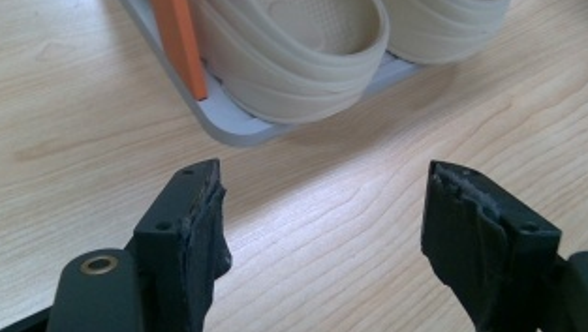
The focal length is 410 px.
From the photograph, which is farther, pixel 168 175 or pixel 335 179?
pixel 335 179

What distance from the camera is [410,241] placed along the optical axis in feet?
0.741

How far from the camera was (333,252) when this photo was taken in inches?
8.26

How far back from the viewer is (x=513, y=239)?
0.234ft

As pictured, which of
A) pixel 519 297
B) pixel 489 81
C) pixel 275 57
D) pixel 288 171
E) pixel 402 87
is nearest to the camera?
pixel 519 297

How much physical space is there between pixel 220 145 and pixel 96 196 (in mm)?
68

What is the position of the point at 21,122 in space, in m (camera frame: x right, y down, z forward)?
(-0.136, -0.022, 0.200)

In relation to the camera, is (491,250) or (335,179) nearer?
(491,250)

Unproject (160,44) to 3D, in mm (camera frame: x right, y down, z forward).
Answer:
(-75, -69, 231)

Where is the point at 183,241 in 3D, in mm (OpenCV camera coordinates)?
(-20, 13, 72)

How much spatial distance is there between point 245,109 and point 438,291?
14.2 centimetres

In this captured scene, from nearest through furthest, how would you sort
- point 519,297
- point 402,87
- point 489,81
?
point 519,297 → point 402,87 → point 489,81

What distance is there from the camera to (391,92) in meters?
0.281

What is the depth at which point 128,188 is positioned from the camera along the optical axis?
19.8cm

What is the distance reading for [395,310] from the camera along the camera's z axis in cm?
20.3

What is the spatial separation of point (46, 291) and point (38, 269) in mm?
11

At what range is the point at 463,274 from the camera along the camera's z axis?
86 mm

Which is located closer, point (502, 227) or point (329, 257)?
point (502, 227)

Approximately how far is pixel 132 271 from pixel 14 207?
0.492 ft

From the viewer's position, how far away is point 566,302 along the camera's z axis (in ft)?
0.218

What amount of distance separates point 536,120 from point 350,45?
17.4 centimetres

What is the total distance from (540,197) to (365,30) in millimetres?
162

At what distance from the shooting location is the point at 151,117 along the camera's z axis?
22.1cm
